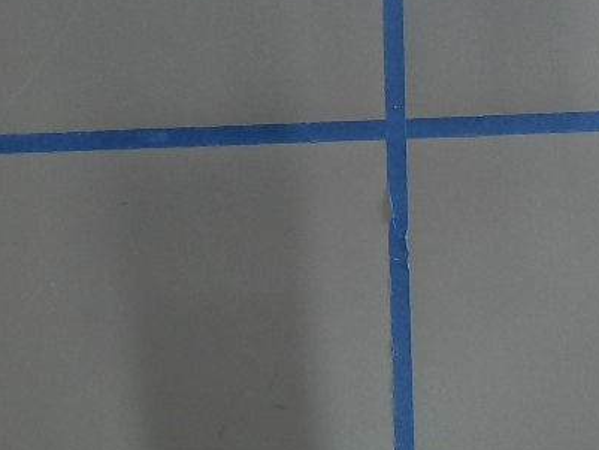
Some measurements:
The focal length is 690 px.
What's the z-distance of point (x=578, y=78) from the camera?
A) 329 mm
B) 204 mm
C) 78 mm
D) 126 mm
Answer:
A)
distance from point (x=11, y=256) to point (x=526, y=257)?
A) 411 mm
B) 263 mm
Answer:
B)
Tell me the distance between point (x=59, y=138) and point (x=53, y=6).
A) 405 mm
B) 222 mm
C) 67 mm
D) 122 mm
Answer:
C)
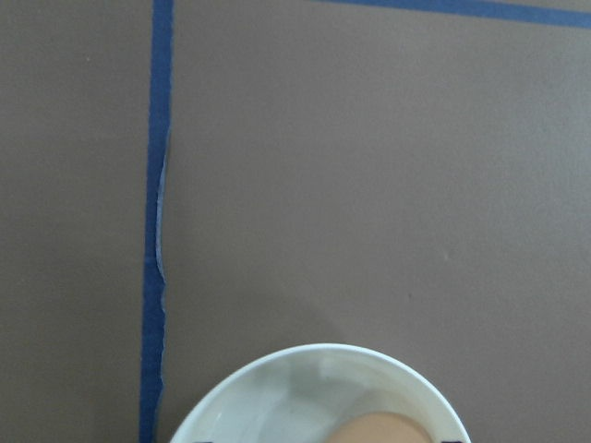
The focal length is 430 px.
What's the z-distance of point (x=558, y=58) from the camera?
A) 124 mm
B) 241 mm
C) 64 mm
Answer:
B)
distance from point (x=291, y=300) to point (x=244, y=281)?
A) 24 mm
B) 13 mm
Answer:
A)
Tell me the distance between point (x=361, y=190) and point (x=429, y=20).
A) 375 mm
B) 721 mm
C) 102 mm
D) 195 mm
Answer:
C)
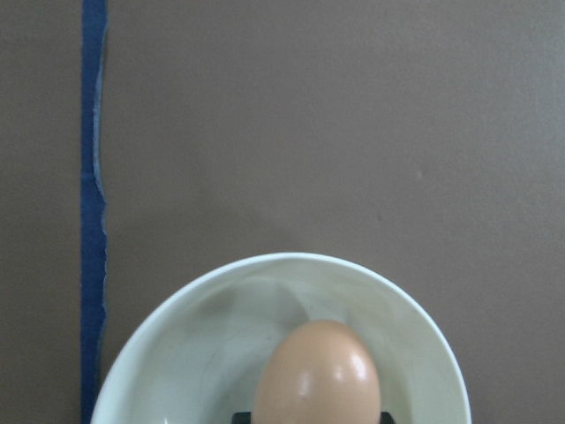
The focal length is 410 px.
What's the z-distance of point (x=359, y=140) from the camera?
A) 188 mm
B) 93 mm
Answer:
A)
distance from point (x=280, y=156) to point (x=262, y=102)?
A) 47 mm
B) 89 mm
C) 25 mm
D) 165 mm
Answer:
C)
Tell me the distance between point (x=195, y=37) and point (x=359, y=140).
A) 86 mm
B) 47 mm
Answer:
A)
